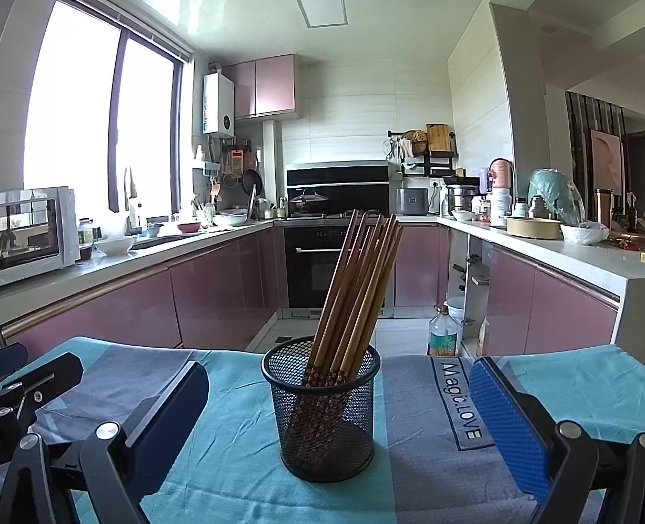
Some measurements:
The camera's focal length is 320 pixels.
**Question:** So which is further, pixel x=314, y=262 or pixel x=240, y=482?
**Answer:** pixel x=314, y=262

**Question:** Estimate the distance from the camera to pixel x=465, y=346. In m, please.
**Answer:** 1.65

**Question:** Give the depth of pixel x=179, y=403 relative to the camera. In m, please.
**Answer:** 0.09

**Question:** Depth reading at pixel x=603, y=162 in m?
**Answer:** 2.27

**Question:** please estimate depth for pixel x=359, y=420
In m, please.
**Answer:** 0.22

**Question:** i need the depth for pixel x=200, y=225
In m, please.
**Answer:** 1.81

